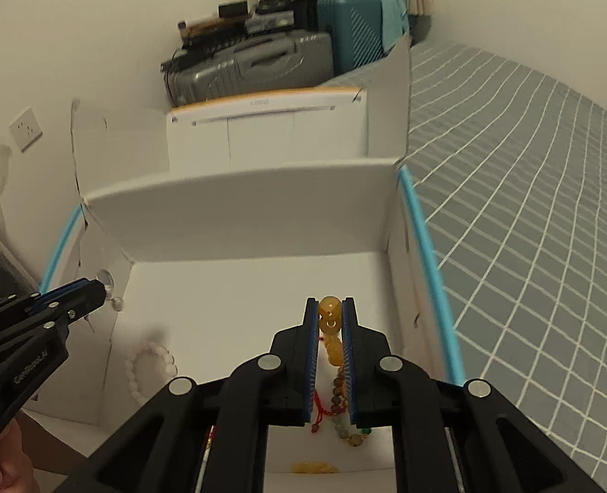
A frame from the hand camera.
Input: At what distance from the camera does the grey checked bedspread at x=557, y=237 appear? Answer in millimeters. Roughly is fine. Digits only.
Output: 291
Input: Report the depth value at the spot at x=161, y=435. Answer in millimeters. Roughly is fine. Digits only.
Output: 47
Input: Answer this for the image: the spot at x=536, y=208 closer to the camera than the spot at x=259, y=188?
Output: No.
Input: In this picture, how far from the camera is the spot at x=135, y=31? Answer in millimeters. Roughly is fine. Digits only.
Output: 512
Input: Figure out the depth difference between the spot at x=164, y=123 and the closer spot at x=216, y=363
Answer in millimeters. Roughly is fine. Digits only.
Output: 175
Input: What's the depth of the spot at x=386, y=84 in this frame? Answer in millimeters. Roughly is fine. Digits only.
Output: 268
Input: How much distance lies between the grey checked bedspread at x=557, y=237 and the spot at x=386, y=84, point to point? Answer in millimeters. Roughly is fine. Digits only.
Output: 325
